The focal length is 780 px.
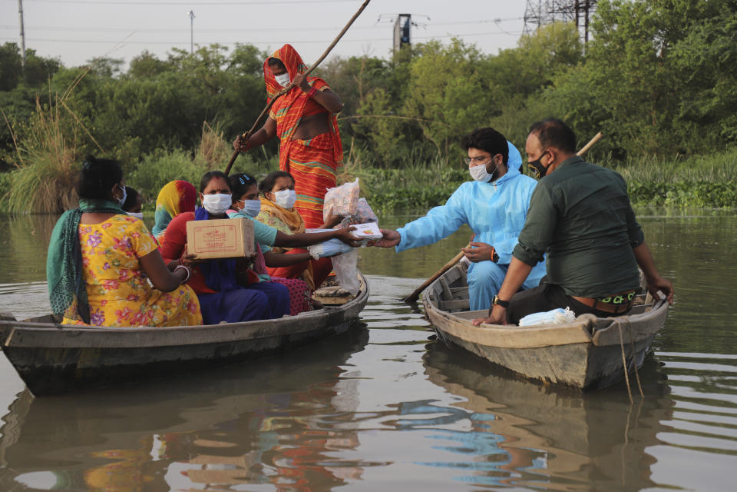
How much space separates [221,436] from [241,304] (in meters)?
1.35

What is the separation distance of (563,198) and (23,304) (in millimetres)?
5155

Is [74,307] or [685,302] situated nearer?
[74,307]

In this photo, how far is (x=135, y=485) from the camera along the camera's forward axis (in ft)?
9.84

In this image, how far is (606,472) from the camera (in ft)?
9.86

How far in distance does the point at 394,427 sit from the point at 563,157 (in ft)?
5.36

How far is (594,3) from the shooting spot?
2064 inches

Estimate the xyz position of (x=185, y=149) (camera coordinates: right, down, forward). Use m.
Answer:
(-7.60, -4.00, 32.19)

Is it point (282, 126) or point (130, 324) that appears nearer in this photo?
point (130, 324)

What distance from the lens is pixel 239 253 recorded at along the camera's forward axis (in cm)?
448

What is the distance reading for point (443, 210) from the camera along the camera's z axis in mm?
5348

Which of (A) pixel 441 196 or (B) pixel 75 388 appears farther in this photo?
(A) pixel 441 196

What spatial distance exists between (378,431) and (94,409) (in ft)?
4.86

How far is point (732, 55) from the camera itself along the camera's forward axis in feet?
87.6

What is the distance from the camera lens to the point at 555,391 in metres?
4.06

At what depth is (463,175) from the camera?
22875 mm

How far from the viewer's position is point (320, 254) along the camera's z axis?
5.41 metres

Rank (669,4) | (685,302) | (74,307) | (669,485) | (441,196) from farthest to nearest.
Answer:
(669,4), (441,196), (685,302), (74,307), (669,485)

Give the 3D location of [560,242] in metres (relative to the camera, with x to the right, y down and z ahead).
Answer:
(0.99, -0.02, 4.00)

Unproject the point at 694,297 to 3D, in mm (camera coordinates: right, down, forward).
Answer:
(2802, 446, 6668)

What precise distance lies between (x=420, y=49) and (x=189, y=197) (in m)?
41.7

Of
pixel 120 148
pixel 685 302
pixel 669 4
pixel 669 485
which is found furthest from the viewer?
pixel 669 4

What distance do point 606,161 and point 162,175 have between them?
1396 centimetres
